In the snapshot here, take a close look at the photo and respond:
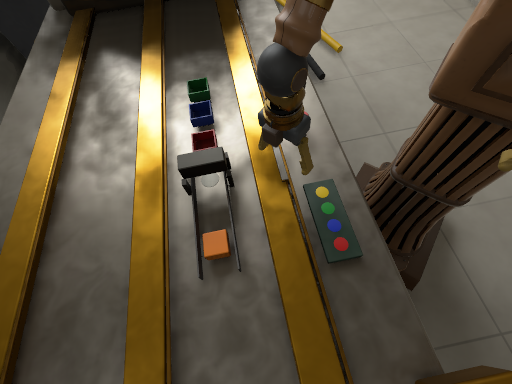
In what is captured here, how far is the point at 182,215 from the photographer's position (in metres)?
0.569

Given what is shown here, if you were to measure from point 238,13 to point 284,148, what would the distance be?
66.9cm

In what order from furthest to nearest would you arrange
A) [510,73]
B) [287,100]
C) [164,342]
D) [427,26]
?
[427,26] → [510,73] → [164,342] → [287,100]

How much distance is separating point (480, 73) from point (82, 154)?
94.9 centimetres

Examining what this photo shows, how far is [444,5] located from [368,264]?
10.040 ft

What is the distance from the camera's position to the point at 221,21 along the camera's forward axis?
88.9 cm

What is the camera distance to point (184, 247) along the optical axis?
533mm

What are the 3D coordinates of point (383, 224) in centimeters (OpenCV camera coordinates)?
(56.7, 14.5, 111.6)

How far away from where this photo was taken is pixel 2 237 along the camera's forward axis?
577 mm

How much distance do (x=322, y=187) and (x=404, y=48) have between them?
2225 millimetres

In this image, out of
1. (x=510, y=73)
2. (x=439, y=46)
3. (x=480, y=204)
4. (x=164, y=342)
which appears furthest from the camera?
(x=439, y=46)

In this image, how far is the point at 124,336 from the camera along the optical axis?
461mm

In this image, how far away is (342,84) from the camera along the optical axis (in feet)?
6.384

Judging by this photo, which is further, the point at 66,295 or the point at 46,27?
the point at 46,27

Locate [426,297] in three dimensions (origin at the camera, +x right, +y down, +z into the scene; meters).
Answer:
(0.821, 0.508, 1.208)

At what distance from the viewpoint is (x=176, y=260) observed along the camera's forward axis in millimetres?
521

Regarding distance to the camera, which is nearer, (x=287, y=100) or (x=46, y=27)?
(x=287, y=100)

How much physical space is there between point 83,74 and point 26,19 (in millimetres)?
1849

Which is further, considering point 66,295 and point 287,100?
point 66,295

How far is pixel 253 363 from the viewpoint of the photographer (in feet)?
1.400

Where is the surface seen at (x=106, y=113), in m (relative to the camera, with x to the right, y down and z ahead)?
(-0.446, -0.234, 0.748)

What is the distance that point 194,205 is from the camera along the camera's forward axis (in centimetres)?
55.1

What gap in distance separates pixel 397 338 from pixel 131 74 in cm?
99.7
